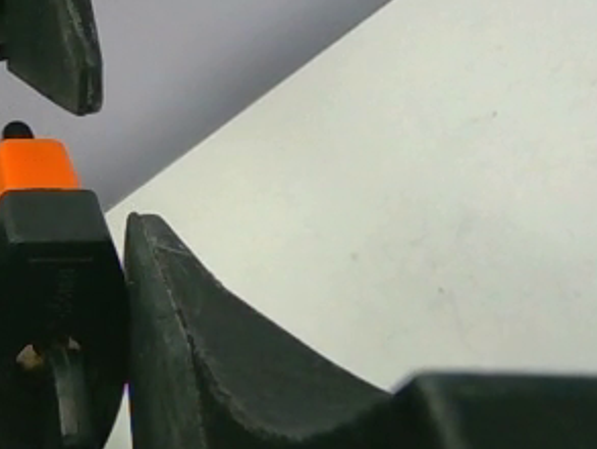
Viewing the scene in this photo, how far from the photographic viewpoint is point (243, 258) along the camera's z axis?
730mm

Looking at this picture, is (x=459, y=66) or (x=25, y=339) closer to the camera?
(x=25, y=339)

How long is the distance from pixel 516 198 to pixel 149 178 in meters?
0.374

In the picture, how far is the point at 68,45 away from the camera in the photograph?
0.184 metres

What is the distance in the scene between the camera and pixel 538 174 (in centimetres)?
67.0

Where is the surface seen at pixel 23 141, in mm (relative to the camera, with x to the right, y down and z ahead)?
(-48, -14, 151)

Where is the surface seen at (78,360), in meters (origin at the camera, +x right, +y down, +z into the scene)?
(-0.031, 0.019, 0.124)

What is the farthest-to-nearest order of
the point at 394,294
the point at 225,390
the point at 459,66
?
1. the point at 459,66
2. the point at 394,294
3. the point at 225,390

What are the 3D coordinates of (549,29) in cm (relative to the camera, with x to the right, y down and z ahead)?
(19.3, -15.6, 75.6)

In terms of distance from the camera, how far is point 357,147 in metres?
0.758

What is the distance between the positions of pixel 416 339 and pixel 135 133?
36.9 cm

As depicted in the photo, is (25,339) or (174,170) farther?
(174,170)

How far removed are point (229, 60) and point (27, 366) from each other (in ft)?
2.516

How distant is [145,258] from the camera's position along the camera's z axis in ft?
0.389

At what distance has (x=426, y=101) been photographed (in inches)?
29.96

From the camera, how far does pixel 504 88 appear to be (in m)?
0.735

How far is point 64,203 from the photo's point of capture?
5.16 inches

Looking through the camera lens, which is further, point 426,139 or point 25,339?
point 426,139

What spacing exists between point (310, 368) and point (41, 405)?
0.182ft

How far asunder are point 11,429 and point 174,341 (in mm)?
48

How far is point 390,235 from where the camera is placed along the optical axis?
0.688 metres

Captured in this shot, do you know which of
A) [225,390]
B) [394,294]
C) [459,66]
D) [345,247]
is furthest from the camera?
[459,66]
